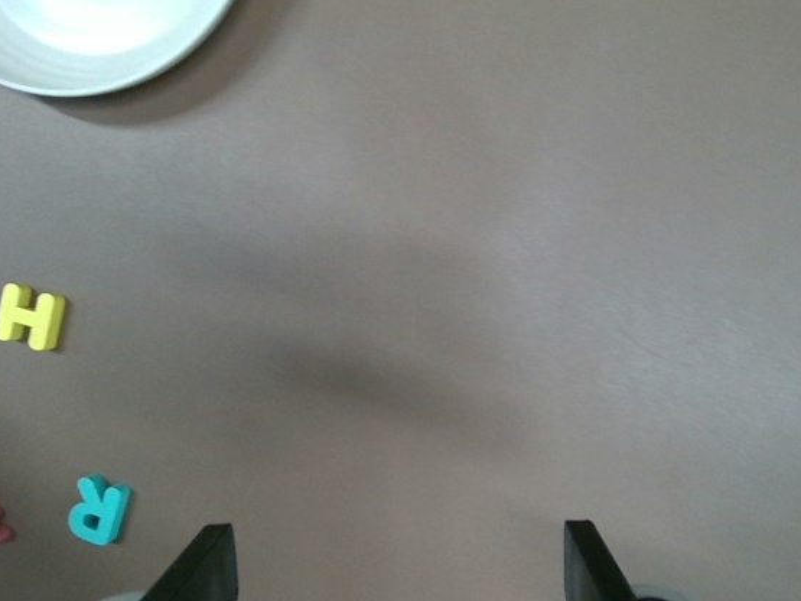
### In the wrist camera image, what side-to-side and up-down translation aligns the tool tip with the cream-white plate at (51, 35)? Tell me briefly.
Approximately 193 mm to the left and 198 mm up.

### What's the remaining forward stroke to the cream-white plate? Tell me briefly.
156 mm ahead.

